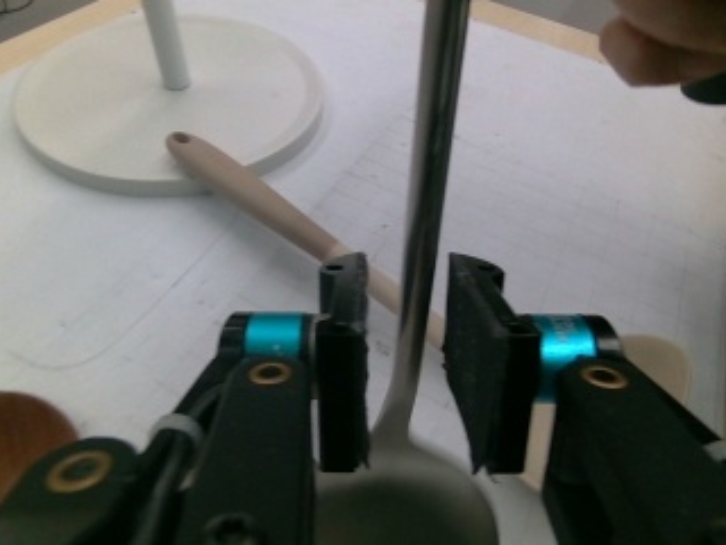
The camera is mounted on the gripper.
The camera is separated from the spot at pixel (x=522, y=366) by 7 cm.
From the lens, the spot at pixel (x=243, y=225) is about 29 cm away.
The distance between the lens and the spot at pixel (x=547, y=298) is 28 cm.
